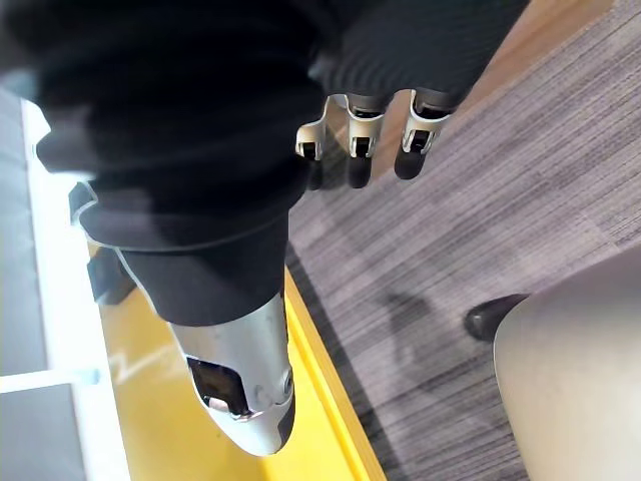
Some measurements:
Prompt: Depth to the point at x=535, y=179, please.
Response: ~545 mm.

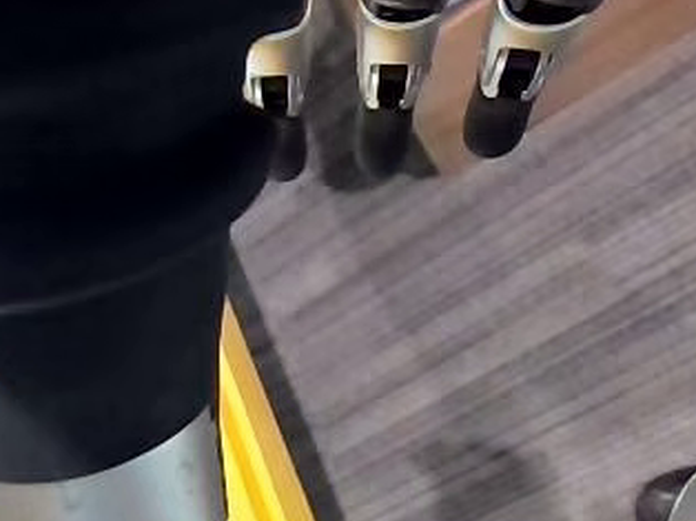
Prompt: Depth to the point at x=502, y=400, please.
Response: ~627 mm.

